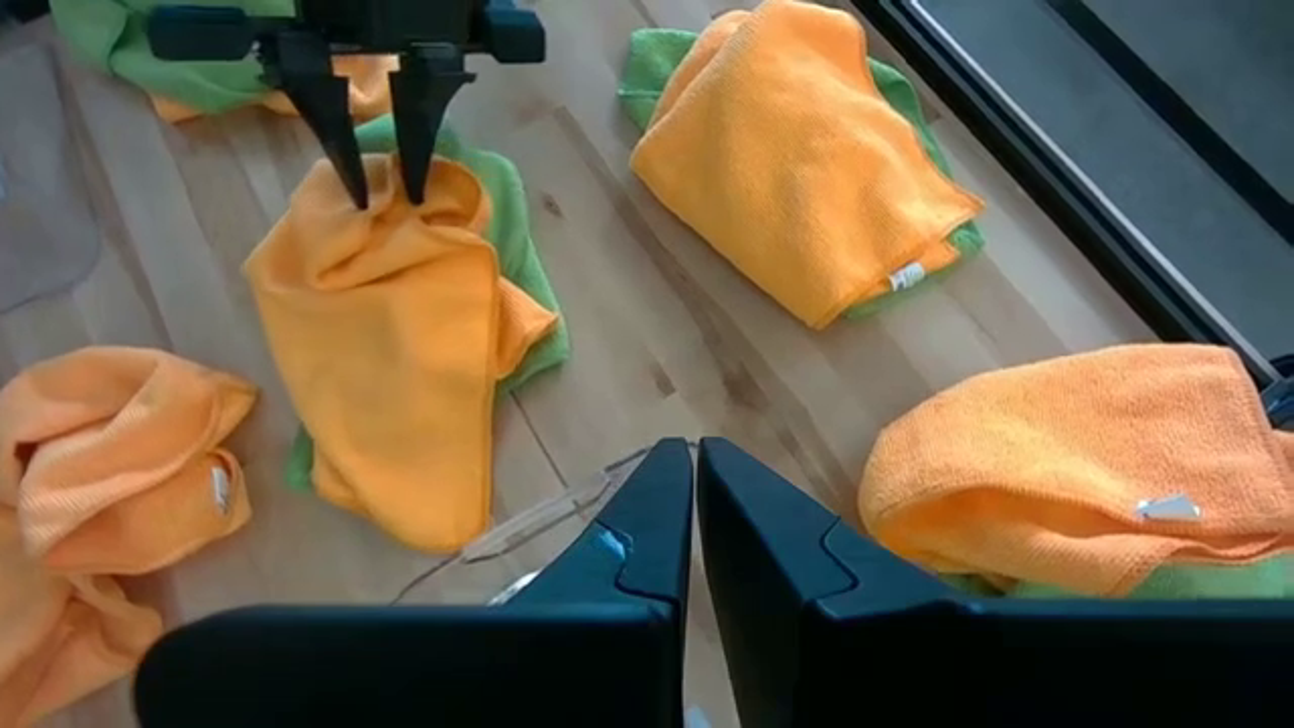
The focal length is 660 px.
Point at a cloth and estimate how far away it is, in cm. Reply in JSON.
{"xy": [829, 209], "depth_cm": 37.2}
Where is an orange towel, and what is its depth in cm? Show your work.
Position in the image: (401, 326)
Edges: (370, 203), (478, 532)
Span in pixels = √((478 - 370)² + (532 - 203)²) = 346 px
Physical span ≈ 19.2 cm
Depth = focal length · physical span / span in pixels = 660 · 19.2 / 346 = 36.6 cm
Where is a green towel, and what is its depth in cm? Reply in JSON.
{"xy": [658, 47], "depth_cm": 48.1}
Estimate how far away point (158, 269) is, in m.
0.443
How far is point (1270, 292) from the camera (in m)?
1.323
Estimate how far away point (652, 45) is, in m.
0.483
